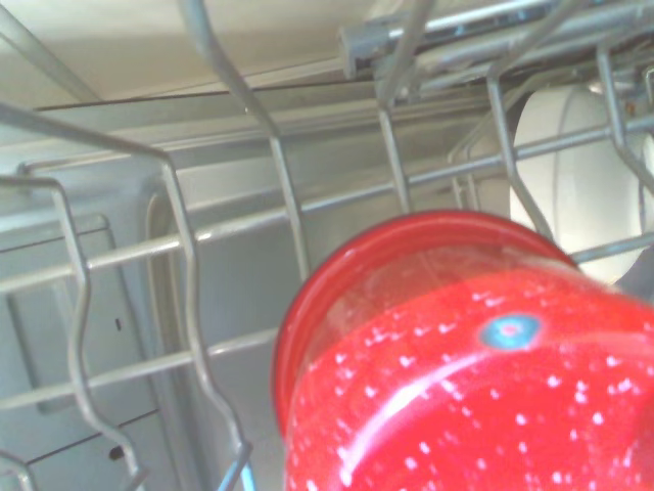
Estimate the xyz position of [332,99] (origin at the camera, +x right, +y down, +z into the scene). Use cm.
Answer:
(-0.2, -10.3, 42.2)

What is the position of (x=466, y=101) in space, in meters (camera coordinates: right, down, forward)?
(0.101, -0.114, 0.477)

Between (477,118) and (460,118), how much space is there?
0.049ft

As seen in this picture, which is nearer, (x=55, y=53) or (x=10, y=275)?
(x=10, y=275)

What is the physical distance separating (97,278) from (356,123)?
8.09 inches

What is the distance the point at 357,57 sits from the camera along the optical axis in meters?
0.208

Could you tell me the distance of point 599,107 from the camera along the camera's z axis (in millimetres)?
409

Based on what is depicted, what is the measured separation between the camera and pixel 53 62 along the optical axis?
41.3 centimetres

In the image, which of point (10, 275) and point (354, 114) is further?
point (354, 114)

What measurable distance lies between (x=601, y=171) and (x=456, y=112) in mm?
128

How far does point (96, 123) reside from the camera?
339 mm

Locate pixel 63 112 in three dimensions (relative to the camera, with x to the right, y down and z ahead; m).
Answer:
(-0.148, -0.075, 0.337)

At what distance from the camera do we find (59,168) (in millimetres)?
313

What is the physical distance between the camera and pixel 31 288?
290 mm

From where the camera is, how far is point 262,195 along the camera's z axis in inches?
15.40

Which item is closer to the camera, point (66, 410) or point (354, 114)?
point (66, 410)

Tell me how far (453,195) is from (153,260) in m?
0.231

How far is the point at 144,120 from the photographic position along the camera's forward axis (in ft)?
1.158

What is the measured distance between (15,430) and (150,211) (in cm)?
12.5

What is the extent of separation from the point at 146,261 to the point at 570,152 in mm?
260

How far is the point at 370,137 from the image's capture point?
43.7 cm
